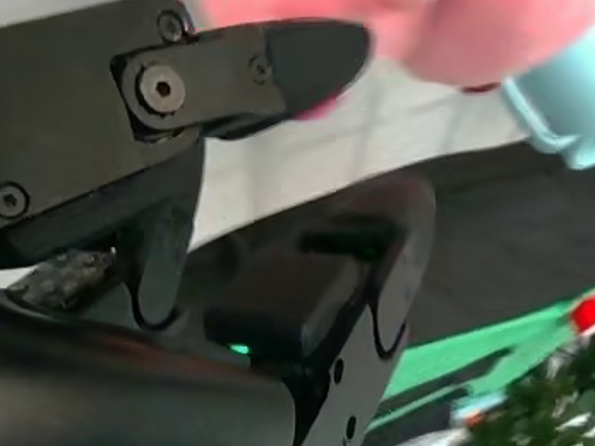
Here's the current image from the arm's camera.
The additional distance from the camera to the spot at (271, 206), beyond the spot at (441, 38), is 30 cm.
Relative to the spot at (345, 117), the spot at (441, 302) is further back by 39 cm.
From where the picture was taken, the spot at (513, 294) is about 90 cm away.
Along the camera's viewing axis, the spot at (432, 426) is 139 cm out.
The picture puts the spot at (460, 302) at a depth of 88 cm.
Taking depth into account, the spot at (271, 206) and the spot at (345, 117) are 11 cm apart.
